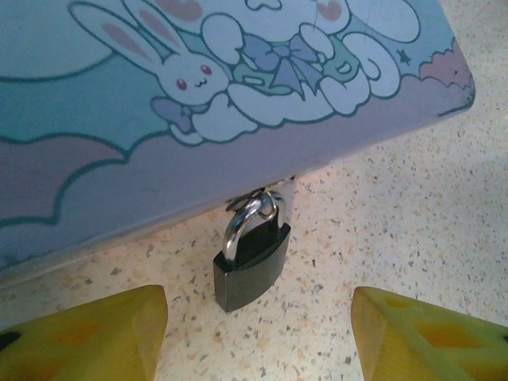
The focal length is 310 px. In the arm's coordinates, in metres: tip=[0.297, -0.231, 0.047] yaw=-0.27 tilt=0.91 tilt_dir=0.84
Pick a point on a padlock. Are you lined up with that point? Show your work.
Padlock: at (250, 262)
Spot straight below the gripper: (228, 301)
Offset right in the image ~ 0.002 m
Offset up in the image ~ 0.013 m
Image right, in the arm's axes = (cos(yaw), sin(yaw)) = (cos(-0.27), sin(-0.27)) = (0.964, -0.267)
Image up, in the arm's axes = (-sin(yaw), cos(yaw)) = (0.267, 0.964)
Move = offset right * image right + offset up * image up = 0.002 * (0.964, -0.267) + 0.013 * (0.267, 0.964) = (0.005, 0.012) m
Target = tip + move = (0.297, -0.231) + (0.005, 0.012) = (0.302, -0.219) m
Distance to move = sqrt(0.005**2 + 0.012**2) = 0.013 m
Lined up (within 0.02 m)? 0.013 < 0.02, so yes
